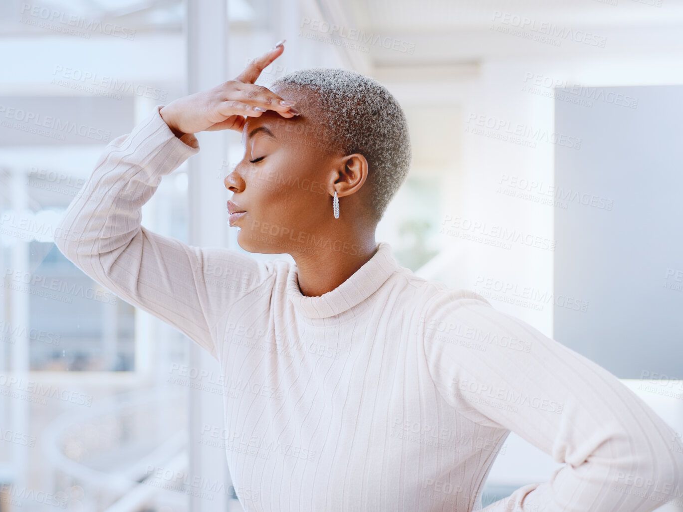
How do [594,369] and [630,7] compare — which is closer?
[594,369]

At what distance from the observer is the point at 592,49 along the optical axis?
3.68 m

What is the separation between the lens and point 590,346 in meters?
3.52

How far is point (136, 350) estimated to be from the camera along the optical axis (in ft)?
6.27

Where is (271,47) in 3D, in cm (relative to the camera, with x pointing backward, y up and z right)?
(-255, 90, -30)

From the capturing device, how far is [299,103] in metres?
0.86

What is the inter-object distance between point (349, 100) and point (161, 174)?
1.04 ft

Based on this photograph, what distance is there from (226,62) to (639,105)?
8.84ft

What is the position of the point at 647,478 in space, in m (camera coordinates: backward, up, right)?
(-0.69, -0.25, 0.34)

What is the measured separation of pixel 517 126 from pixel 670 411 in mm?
1860

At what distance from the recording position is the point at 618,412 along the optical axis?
2.26 ft

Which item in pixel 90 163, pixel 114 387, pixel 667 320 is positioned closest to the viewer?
pixel 90 163

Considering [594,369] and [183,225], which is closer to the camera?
[594,369]

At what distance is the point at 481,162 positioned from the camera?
3.85m

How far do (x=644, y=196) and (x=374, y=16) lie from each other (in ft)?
6.31

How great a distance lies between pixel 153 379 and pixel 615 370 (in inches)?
106

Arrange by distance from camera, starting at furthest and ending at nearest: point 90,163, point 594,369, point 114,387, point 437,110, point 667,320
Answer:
point 437,110, point 667,320, point 114,387, point 90,163, point 594,369

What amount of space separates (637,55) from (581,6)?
45 centimetres

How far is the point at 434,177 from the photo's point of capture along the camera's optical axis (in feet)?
13.5

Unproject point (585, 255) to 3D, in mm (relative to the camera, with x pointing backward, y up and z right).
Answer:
(-3525, 6, 1406)

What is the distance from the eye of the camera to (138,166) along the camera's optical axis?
0.90 meters

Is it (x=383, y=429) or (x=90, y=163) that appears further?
(x=90, y=163)

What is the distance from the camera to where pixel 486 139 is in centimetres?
383
